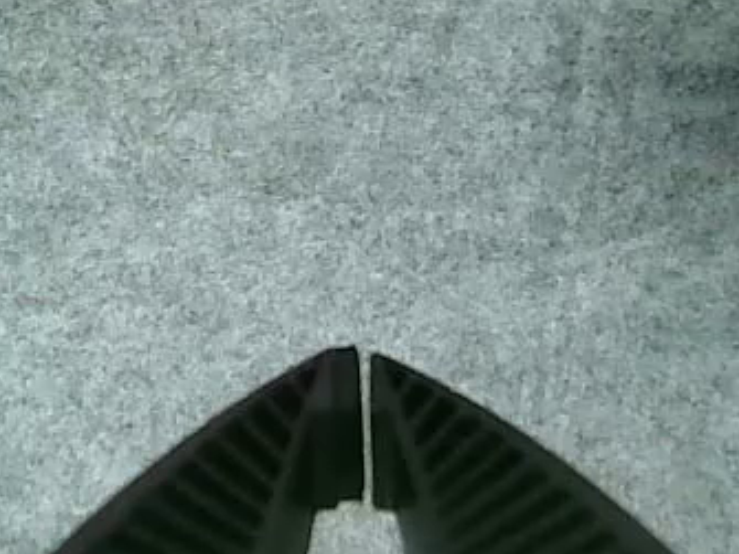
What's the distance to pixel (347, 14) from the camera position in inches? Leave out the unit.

8.8

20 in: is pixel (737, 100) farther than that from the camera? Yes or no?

no

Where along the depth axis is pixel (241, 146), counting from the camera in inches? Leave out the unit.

9.2

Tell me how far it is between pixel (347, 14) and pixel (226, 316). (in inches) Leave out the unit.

3.0

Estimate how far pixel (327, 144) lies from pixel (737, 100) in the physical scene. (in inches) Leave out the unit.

3.6

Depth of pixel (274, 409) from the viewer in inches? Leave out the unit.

4.8

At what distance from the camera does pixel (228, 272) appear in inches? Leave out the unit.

9.4

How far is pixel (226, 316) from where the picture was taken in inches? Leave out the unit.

9.4

